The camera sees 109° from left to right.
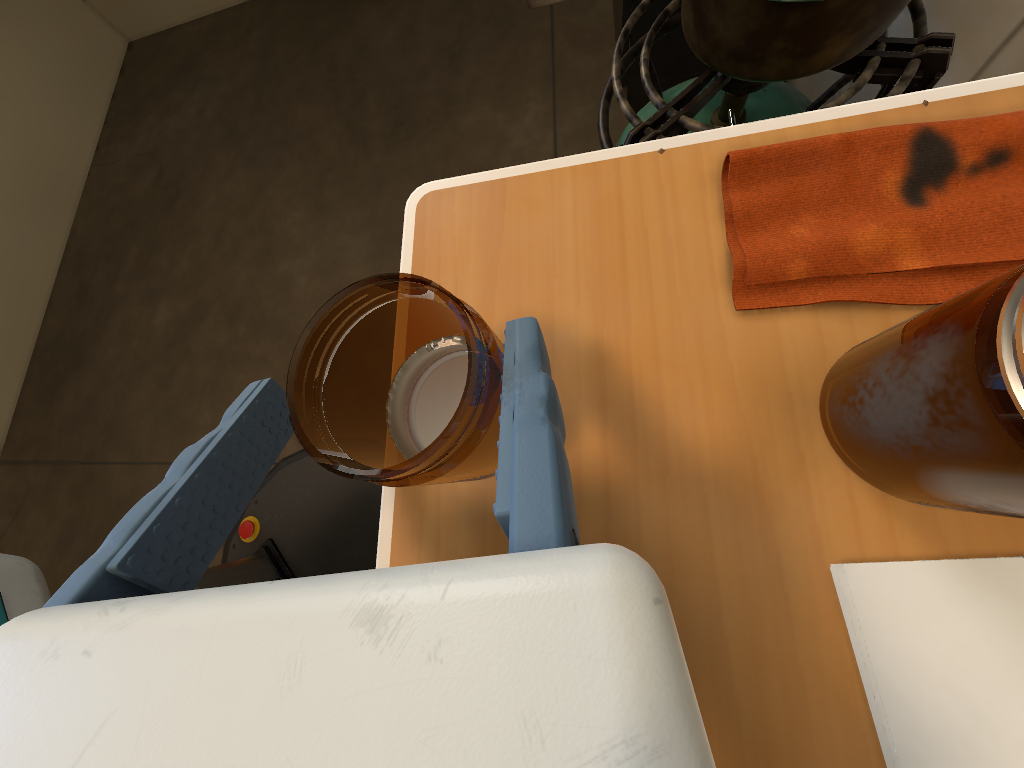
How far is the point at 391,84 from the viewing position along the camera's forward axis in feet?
4.05

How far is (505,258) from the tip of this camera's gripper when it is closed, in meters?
0.09

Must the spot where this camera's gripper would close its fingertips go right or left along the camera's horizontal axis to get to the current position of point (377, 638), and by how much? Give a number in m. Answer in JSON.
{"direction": "left", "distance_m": 0.018}

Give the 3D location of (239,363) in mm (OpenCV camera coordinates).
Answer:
(-831, -63, 1121)

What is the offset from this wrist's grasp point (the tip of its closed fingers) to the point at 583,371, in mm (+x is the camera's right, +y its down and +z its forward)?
(35, 8, 45)

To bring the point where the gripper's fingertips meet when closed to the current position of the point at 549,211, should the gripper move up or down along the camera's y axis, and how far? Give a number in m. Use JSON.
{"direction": "up", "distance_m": 0.082}

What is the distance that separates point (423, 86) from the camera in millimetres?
1199

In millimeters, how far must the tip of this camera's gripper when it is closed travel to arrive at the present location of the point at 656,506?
96

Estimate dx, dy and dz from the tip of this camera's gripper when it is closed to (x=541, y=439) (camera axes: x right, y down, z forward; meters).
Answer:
(0.007, 0.026, -0.054)

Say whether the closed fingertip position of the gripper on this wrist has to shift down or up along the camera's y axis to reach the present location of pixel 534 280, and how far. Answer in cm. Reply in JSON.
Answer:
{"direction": "up", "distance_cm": 4.2}

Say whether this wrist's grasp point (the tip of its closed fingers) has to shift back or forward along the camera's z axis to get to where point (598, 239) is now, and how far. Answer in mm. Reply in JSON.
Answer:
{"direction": "forward", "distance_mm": 59}

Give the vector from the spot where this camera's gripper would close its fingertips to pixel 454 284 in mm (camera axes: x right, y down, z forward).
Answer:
(-33, -43, 73)

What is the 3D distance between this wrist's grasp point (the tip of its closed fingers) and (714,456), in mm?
102

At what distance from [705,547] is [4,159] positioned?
7.864 feet

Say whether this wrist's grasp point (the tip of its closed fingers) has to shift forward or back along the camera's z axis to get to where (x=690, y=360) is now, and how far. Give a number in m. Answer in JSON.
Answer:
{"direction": "forward", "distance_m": 0.035}

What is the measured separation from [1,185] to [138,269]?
1.820 ft

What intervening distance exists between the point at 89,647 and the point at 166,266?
5.733 ft

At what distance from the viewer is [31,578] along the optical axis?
0.28 m

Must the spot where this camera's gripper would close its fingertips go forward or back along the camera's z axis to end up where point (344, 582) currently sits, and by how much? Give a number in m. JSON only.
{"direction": "back", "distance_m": 0.077}

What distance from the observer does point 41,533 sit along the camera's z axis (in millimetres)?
1156
